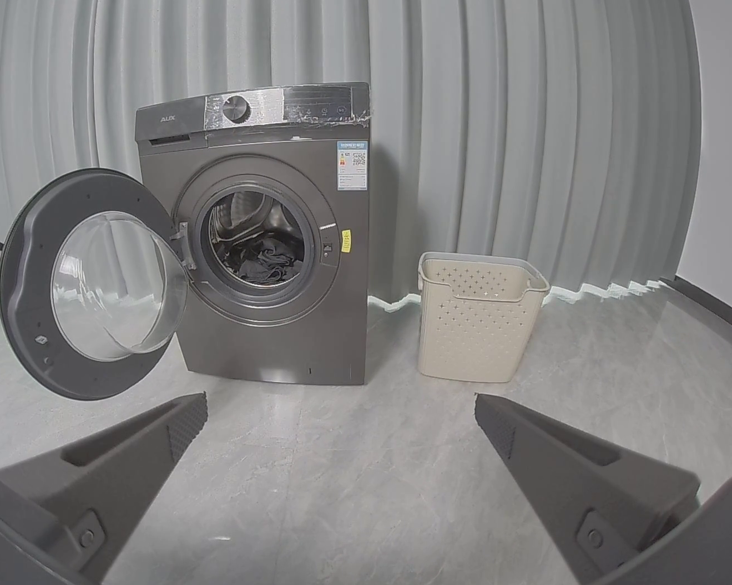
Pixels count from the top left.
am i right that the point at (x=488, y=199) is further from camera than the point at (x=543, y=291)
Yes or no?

yes

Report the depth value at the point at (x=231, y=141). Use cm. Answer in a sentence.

The point at (x=231, y=141) has a depth from the camera of 54.6 centimeters.

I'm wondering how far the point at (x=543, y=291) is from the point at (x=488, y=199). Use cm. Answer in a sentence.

From the point at (x=488, y=199) to the point at (x=543, y=291) it is 60.2 centimeters.

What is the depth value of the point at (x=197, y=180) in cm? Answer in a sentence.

The camera sees the point at (x=197, y=180) at a depth of 59.0 centimeters.

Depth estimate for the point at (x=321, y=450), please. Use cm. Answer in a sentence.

The point at (x=321, y=450) sits 69.5 centimeters from the camera.

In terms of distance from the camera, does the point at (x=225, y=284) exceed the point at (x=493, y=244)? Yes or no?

no

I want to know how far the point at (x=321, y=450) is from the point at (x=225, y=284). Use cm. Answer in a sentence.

The Euclidean distance from the point at (x=321, y=450) to the point at (x=225, y=284) measures 50.5 centimeters.

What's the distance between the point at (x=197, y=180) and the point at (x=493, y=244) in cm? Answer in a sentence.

Measured in 3D, the distance from the point at (x=197, y=180) to the point at (x=493, y=244) is 123.2 centimeters.

